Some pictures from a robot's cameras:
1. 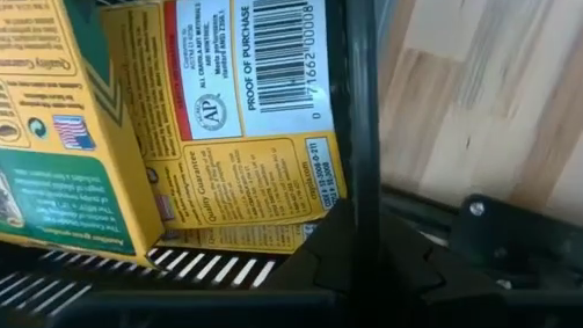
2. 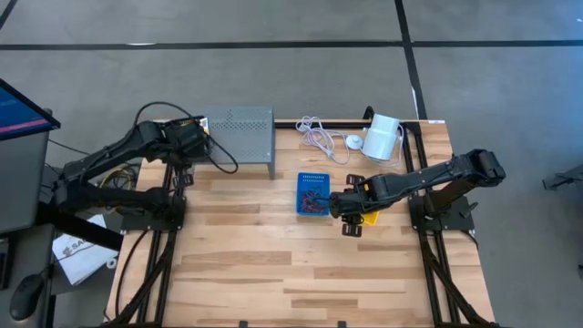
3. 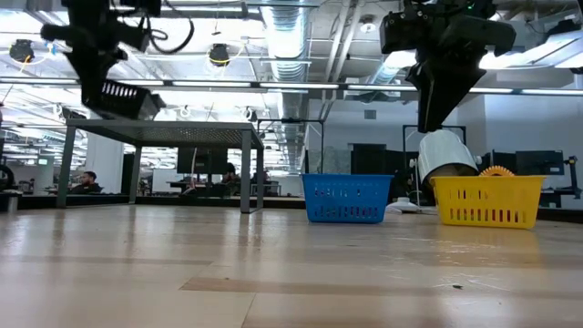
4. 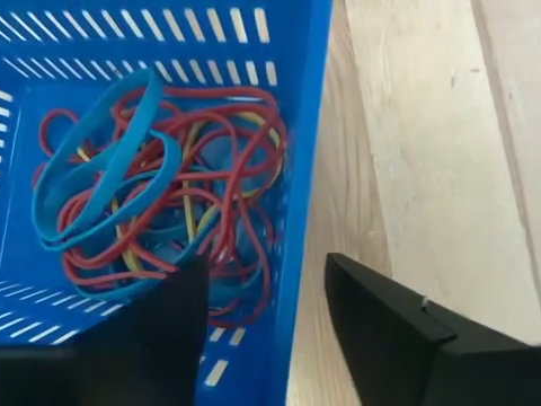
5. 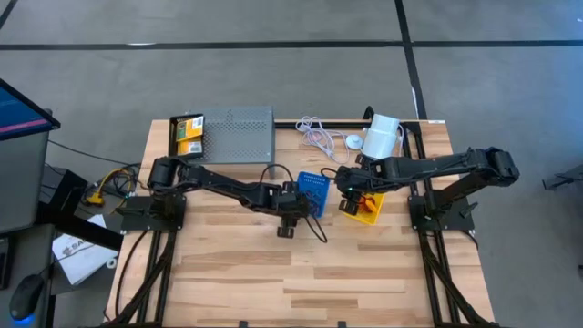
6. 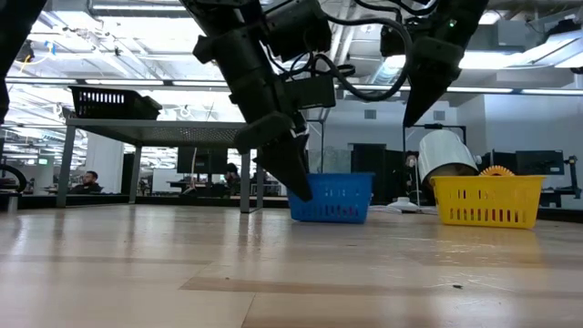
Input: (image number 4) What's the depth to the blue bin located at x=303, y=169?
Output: 0.083 m
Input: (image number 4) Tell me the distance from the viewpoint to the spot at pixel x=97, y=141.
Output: 0.152 m
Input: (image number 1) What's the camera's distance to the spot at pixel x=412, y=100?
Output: 0.266 m
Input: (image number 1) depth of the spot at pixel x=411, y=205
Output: 0.285 m
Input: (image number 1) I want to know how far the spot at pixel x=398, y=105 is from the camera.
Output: 0.271 m
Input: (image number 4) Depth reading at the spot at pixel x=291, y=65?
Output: 0.119 m
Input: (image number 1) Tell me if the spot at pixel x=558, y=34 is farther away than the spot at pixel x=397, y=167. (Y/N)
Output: N
